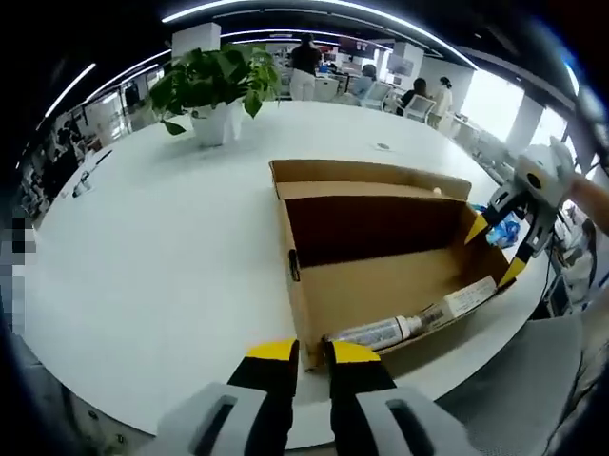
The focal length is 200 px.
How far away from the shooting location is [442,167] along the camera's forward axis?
1.765ft

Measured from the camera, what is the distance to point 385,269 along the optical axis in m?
0.262

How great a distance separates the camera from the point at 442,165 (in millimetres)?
548

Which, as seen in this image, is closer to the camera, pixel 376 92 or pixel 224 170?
pixel 224 170

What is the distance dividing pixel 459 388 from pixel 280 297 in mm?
275

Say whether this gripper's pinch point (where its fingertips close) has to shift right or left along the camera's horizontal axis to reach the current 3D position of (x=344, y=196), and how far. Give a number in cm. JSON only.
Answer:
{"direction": "right", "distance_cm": 3.5}

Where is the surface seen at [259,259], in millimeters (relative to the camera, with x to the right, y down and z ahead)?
(-71, 15, 254)

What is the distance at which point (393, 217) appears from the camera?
0.245 metres

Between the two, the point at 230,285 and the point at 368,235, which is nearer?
the point at 230,285

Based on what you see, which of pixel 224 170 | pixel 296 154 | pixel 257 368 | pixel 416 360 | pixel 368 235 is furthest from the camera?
pixel 296 154

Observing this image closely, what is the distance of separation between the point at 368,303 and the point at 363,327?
48 mm

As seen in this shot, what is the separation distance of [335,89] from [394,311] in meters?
3.119

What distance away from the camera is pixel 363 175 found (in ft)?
1.175

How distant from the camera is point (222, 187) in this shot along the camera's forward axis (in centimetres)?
33.7

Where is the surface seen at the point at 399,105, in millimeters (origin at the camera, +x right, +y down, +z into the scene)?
(1287, -2152, 2260)

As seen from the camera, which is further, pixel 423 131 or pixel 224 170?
pixel 423 131

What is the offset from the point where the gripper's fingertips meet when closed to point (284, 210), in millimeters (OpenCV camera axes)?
(-24, -85, 58)

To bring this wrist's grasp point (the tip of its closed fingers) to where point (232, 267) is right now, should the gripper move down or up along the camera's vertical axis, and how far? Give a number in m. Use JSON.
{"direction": "up", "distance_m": 0.026}

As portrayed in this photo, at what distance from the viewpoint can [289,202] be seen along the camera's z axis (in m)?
0.195

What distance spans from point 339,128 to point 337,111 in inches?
10.49

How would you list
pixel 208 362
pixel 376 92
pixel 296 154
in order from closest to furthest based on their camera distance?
pixel 208 362 → pixel 296 154 → pixel 376 92

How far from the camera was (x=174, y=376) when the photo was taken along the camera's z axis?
0.146 metres

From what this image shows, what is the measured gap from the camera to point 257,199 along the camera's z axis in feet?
1.063

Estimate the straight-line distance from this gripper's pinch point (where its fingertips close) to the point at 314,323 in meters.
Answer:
0.089

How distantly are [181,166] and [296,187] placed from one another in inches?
12.65

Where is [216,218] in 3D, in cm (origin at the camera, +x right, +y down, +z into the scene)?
(-15.4, -4.8, 28.9)

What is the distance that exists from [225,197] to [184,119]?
74.3 cm
